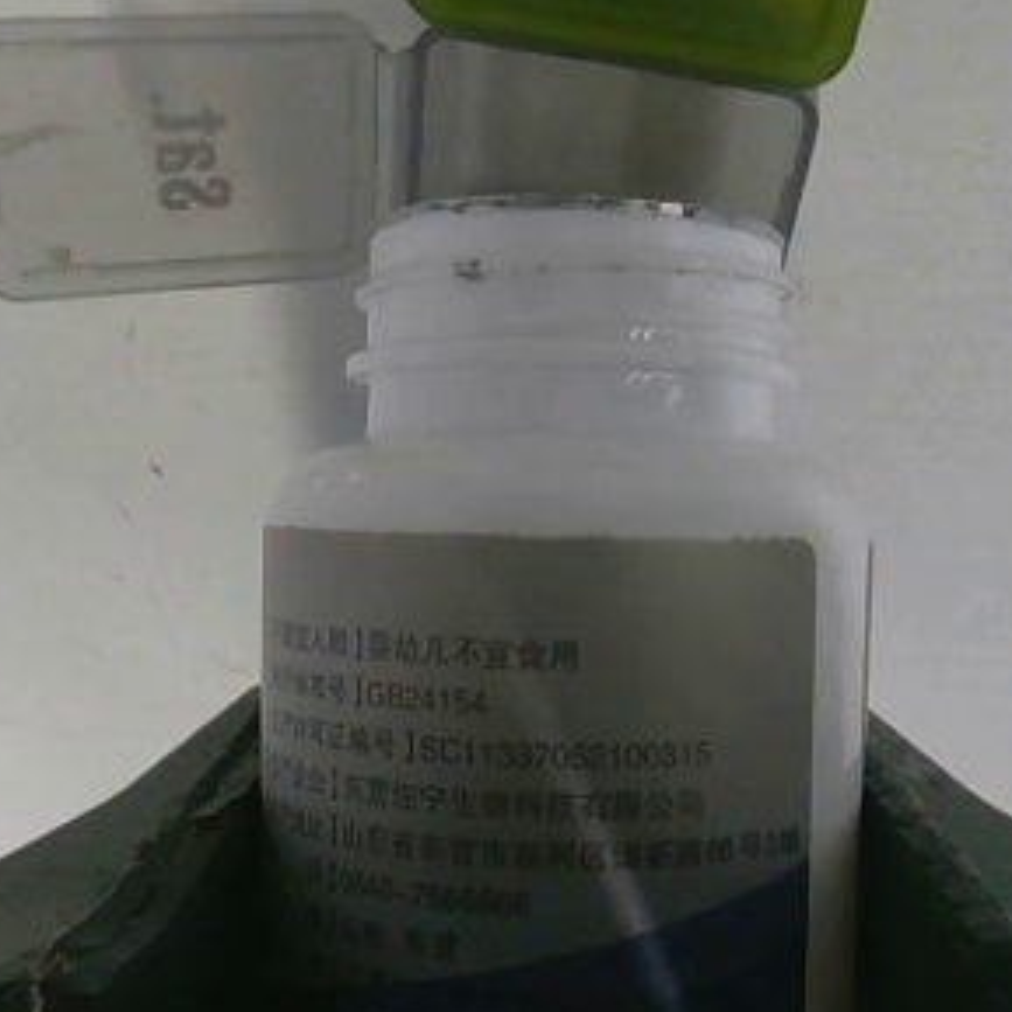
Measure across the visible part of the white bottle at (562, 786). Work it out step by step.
True span: about 4.5 cm
Edge pixels: (267, 784), (855, 788)
Span in the image = sqrt((855 - 267)^2 + (788 - 784)^2) = 588 px
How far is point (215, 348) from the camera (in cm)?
18.3
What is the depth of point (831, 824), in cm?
10.3
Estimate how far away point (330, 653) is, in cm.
10.1
